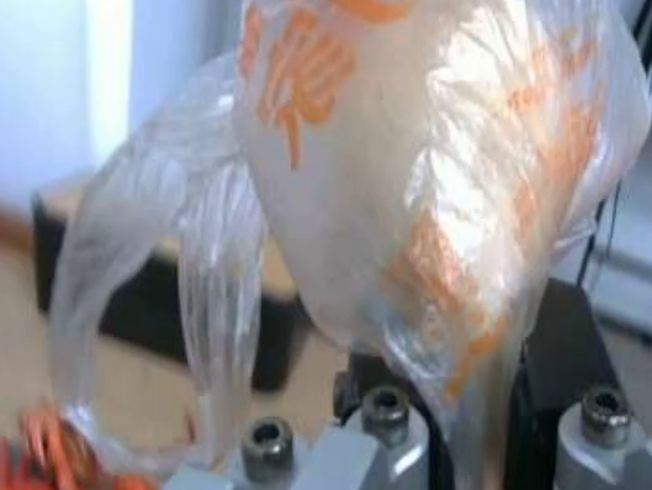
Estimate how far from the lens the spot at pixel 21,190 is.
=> ~26.7 in
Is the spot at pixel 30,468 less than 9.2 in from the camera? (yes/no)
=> no
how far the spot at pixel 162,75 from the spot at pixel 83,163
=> ~4.1 in
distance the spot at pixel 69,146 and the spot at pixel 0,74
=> ~4.1 in
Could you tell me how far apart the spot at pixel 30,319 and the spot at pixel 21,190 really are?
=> ~4.4 in
